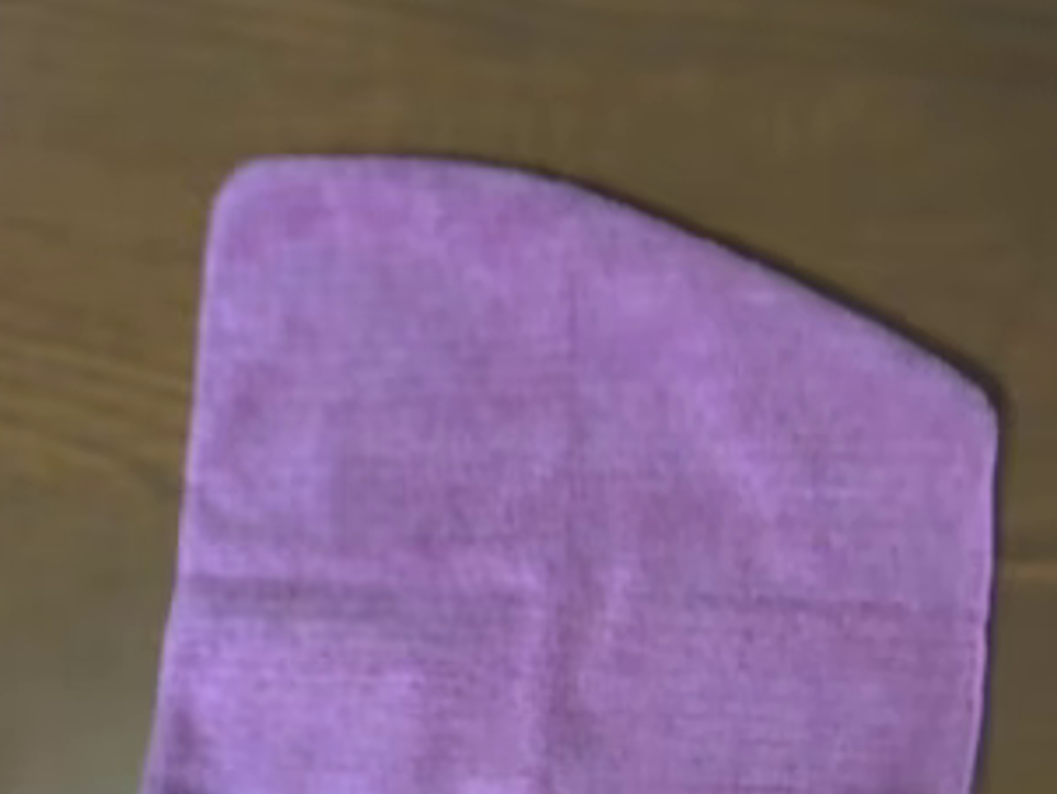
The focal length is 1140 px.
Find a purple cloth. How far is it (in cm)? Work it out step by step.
Position in the image: (575, 662)
Edge pixels: (182, 540), (984, 641)
Size in the image = √((984 - 182)² + (641 - 540)²) = 808 px
Real size ≈ 29.1 cm
Distance = focal length × real size / size in the image = 1140 × 29.1 / 808 = 41.1 cm
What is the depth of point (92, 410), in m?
0.442
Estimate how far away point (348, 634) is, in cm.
40.8
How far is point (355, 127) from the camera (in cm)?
45.1
